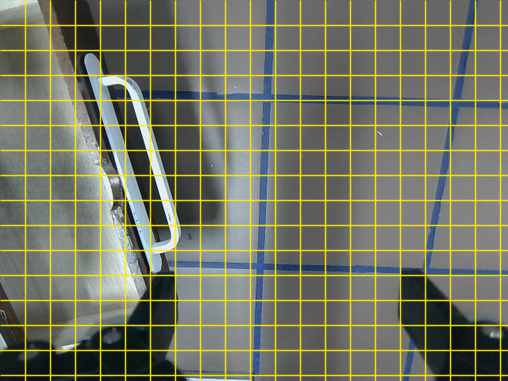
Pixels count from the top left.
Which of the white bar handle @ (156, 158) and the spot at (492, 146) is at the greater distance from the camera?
the spot at (492, 146)

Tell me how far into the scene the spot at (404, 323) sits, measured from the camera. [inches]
5 inches

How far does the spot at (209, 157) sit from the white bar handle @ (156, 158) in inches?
6 inches

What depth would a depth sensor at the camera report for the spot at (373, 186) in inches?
20 inches

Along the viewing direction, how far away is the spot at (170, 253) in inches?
21 inches

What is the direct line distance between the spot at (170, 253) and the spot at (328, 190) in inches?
9 inches

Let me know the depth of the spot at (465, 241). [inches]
21 inches

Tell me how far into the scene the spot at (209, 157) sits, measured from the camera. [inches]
19 inches

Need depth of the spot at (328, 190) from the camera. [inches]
20 inches

